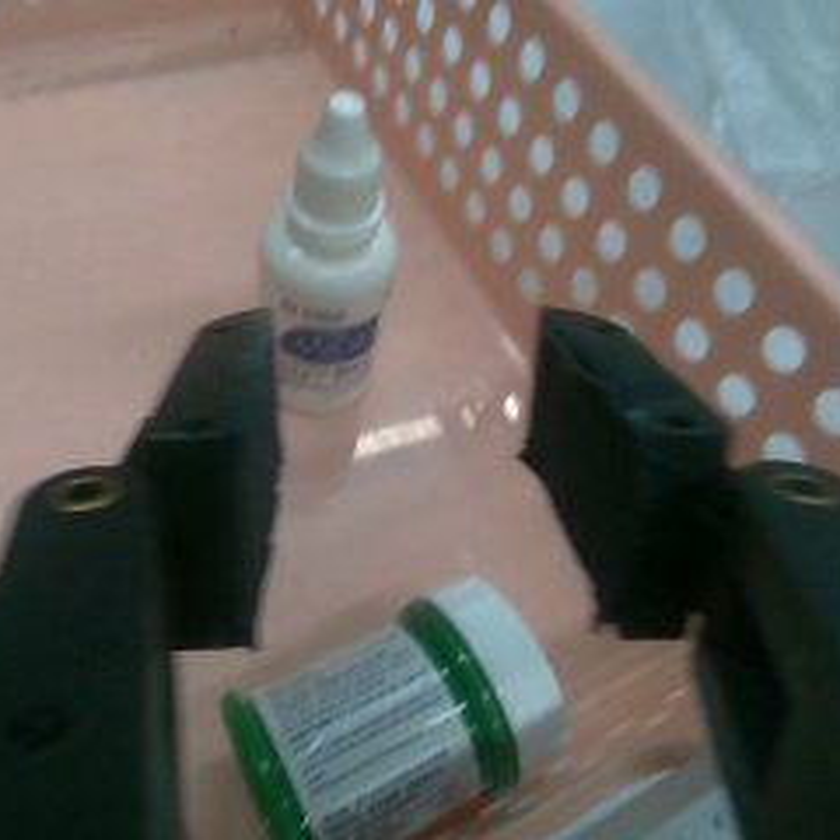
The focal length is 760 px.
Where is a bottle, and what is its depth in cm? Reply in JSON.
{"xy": [327, 278], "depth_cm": 15.8}
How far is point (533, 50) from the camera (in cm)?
17.9
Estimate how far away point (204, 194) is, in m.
0.237
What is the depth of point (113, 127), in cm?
24.6
